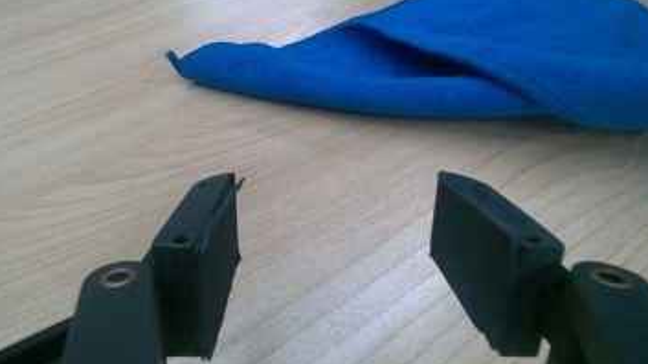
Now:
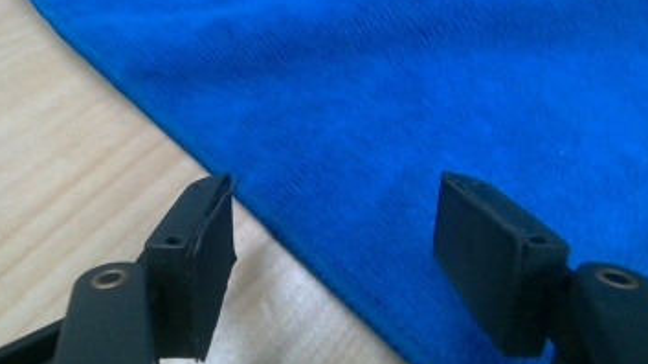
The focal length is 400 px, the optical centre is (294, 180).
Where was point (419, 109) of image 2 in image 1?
hidden
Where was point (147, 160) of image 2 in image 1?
[304, 335]
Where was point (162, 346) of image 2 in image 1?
on the gripper
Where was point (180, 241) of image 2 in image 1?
on the gripper
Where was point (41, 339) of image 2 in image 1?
on the gripper
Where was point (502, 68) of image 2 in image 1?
out of view
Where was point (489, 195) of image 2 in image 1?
on the gripper
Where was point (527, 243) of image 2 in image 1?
on the gripper
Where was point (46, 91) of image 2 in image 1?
hidden
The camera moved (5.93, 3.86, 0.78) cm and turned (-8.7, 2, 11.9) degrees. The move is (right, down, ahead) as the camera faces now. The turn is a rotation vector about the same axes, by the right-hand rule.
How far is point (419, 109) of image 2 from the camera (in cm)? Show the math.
Match in image 1: hidden, so can't triangulate
Depth ≈ 12.8 cm
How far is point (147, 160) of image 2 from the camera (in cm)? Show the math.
Match in image 1: (304, 335)
Lens distortion: small
Corrected for the turn = (304, 335) rotated by (8.7, -2, -11.9) degrees = (314, 265)
Parallax in x = 314 − 147 = 167 px
Pixels from centre = 314 − 294 = 20 px
Depth = (focal length × move right − pixels from centre × move ahead) ÷ parallax = (400 × 5.93 − 20 × 0.78) ÷ 167 = (2372 − 15.6) ÷ 167 = 2356.4 ÷ 167 = 14.1 cm
